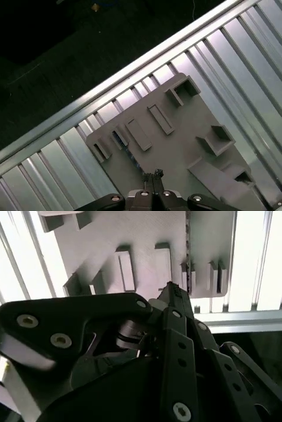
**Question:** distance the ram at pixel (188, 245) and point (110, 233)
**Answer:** The distance separating the ram at pixel (188, 245) and point (110, 233) is roughly 92 mm.

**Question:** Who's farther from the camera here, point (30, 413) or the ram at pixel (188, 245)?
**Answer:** Comparing the ram at pixel (188, 245) and point (30, 413), the more distant object is the ram at pixel (188, 245).

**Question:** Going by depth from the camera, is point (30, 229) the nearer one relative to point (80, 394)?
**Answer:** No

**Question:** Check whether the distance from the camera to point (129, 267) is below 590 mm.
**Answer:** Yes

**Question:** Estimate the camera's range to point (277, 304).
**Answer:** The z-distance from the camera to point (277, 304) is 308 mm.

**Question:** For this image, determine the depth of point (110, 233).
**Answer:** The distance between the lens and point (110, 233) is 275 mm.

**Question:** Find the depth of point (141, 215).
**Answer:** The depth of point (141, 215) is 260 mm.

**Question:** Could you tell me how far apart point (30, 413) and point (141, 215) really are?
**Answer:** Measured point to point, point (30, 413) and point (141, 215) are 238 mm apart.

